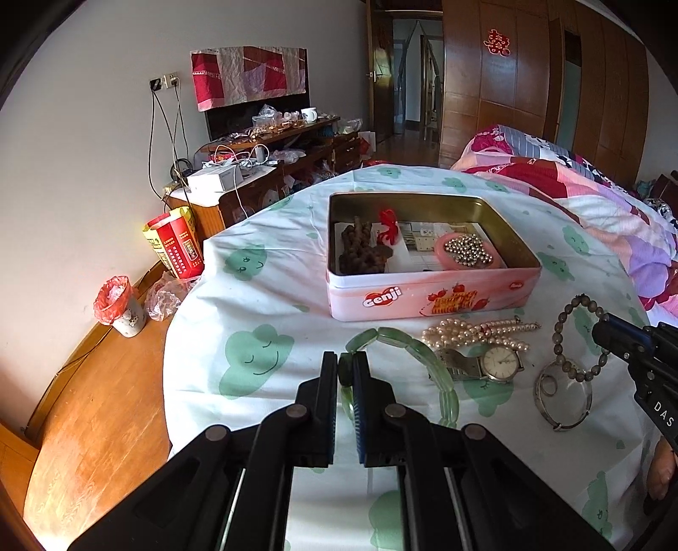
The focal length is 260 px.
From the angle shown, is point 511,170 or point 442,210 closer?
point 442,210

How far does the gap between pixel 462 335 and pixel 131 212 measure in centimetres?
140.9

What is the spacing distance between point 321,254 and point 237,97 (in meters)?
1.365

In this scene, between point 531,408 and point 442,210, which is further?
point 442,210

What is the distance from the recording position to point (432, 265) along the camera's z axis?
0.259 meters

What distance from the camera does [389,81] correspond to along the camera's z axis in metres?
2.702

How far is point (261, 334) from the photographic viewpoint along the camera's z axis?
18.6 centimetres

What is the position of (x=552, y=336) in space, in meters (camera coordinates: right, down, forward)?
(0.197, 0.041, 0.182)

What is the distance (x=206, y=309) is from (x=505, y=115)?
3.154m

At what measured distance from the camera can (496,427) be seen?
13.5cm

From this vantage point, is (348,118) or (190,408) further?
(348,118)

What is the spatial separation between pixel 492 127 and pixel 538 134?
3.911 ft

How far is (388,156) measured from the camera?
2.582m

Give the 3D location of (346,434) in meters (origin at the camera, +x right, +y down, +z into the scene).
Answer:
(0.003, 0.083, 0.135)

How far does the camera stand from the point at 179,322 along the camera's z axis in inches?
8.52

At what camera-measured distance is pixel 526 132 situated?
1885 millimetres

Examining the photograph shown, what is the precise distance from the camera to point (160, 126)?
854mm
